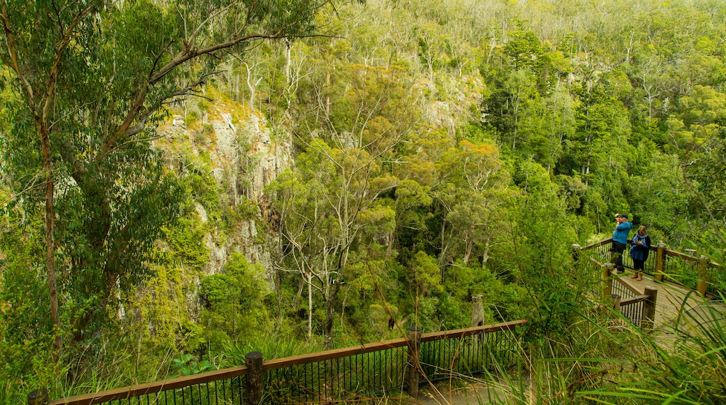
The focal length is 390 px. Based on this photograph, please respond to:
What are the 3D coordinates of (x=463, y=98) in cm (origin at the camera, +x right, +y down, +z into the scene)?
(1055, -1092, 4103)

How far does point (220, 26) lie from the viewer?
8.64 metres

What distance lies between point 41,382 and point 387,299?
1861 centimetres

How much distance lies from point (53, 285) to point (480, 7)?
66.5 m

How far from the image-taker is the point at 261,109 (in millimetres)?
24531

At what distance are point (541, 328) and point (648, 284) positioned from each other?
5.39 metres

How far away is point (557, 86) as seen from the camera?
140ft

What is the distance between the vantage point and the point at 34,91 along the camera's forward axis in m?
4.80

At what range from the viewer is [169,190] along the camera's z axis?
6.93 metres

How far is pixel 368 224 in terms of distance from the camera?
744 inches

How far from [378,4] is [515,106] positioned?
62.8 feet

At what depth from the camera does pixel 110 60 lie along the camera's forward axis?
5742mm

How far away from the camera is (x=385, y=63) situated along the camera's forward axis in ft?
113

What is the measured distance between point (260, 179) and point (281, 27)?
49.4 feet

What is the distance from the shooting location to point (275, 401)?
138 inches

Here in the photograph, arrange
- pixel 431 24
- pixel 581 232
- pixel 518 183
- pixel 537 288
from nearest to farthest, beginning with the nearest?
pixel 537 288 → pixel 581 232 → pixel 518 183 → pixel 431 24

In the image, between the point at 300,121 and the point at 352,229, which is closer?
the point at 352,229

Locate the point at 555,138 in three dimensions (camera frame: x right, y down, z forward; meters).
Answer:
(19.40, -6.44, 39.28)

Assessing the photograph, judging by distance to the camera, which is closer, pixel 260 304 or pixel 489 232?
pixel 260 304

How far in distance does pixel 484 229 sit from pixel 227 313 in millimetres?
14929

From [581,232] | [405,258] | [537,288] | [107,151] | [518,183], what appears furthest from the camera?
[518,183]

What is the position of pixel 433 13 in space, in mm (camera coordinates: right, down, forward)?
(9234, -24608, 50750)

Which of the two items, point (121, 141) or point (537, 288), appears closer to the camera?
point (537, 288)
